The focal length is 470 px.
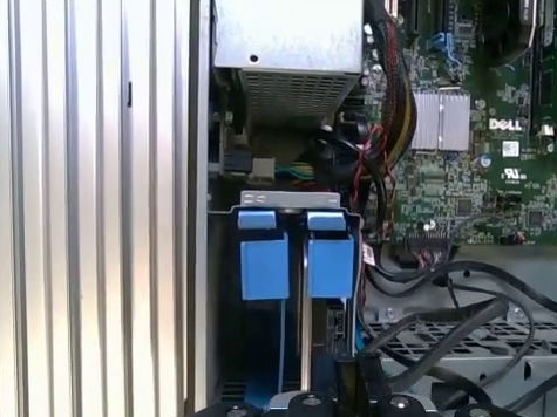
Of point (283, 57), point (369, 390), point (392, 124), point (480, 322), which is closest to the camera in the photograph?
point (369, 390)

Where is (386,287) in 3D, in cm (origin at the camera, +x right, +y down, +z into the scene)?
(8.3, 6.1, 35.2)

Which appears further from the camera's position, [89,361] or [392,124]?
[89,361]

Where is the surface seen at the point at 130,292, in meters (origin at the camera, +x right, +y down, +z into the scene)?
(-0.112, 0.064, 0.359)

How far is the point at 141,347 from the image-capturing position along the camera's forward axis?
357 mm

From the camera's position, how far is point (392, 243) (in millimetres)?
344

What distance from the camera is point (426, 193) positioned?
13.60 inches

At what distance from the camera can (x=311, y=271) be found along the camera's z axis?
0.673 feet

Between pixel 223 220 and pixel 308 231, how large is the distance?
3.9cm

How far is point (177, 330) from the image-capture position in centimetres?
36.0

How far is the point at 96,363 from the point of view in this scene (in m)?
0.354

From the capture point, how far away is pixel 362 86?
337 mm

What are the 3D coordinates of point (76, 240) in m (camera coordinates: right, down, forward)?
(-0.151, 0.024, 0.356)

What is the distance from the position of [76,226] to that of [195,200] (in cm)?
20.2

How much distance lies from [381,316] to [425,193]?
0.330ft

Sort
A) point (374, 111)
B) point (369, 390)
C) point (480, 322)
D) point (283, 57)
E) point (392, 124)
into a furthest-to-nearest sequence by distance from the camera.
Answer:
1. point (374, 111)
2. point (480, 322)
3. point (392, 124)
4. point (283, 57)
5. point (369, 390)

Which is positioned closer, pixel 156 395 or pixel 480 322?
pixel 480 322

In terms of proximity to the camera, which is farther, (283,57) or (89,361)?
(89,361)

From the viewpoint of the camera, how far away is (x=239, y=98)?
23.6cm

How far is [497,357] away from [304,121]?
192mm

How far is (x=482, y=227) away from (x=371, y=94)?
0.133 meters

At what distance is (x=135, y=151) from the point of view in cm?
36.2

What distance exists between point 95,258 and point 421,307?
0.254 meters
